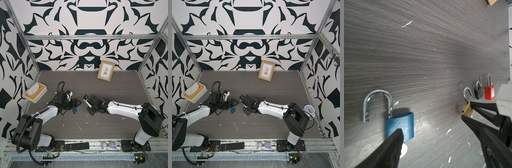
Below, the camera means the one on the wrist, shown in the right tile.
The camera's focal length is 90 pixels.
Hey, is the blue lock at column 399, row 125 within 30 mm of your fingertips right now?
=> no
